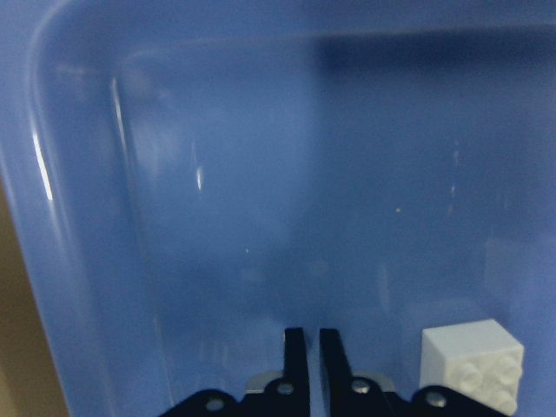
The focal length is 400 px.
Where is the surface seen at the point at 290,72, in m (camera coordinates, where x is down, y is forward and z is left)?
(-0.045, 0.131, -0.003)

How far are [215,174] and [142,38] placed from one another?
0.046 meters

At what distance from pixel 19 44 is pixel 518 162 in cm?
16.2

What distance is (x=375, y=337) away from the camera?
166 mm

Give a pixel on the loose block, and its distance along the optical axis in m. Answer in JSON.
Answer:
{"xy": [473, 365], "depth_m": 0.150}

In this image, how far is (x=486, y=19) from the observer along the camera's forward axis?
131 millimetres

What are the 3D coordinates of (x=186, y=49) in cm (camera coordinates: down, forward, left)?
(-4.9, 12.4, 2.9)

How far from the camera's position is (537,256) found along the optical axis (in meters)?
0.164

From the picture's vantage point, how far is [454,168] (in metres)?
0.148

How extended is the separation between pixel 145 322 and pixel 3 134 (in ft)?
0.264

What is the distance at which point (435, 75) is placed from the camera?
13.7cm

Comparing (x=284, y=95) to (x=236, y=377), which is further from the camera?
(x=236, y=377)

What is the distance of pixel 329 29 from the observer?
12.8 centimetres

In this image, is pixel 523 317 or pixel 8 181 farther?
pixel 523 317

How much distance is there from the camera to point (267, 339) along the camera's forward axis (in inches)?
6.27

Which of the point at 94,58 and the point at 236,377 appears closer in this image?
the point at 94,58

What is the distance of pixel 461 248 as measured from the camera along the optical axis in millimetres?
158

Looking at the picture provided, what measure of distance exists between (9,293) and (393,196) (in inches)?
5.58
